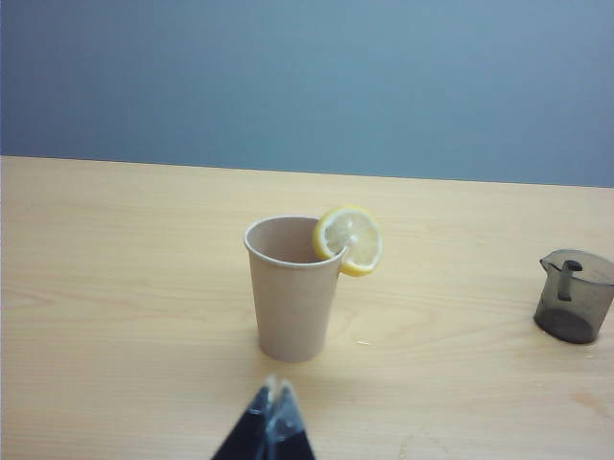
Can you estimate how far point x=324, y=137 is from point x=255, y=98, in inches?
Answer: roughly 4.9 in
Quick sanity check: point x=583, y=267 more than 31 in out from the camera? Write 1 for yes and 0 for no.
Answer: 0
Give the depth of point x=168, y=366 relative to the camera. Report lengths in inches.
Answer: Roughly 12.7 in.
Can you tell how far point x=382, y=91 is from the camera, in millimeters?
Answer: About 670 mm.
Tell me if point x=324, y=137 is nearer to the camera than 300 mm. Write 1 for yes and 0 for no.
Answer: 0
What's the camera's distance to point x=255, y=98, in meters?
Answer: 0.674 m or so.
